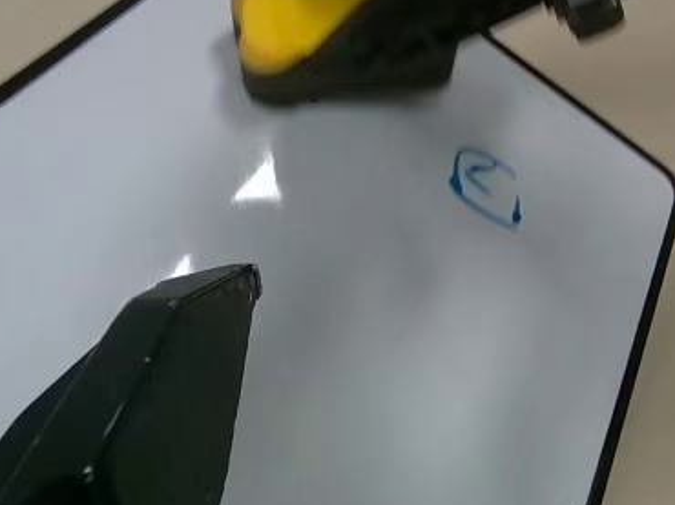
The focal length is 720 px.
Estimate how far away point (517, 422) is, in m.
0.208
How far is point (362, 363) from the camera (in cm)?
19.6
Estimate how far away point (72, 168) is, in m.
0.184
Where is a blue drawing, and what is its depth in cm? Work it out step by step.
Location: (486, 186)
Endpoints: (453, 162), (521, 208)
Span in the image = √((521 - 453)² + (208 - 162)²) = 82 px
Physical span ≈ 2.8 cm
Distance = focal length × physical span / span in the image = 720 × 2.8 / 82 = 24.6 cm
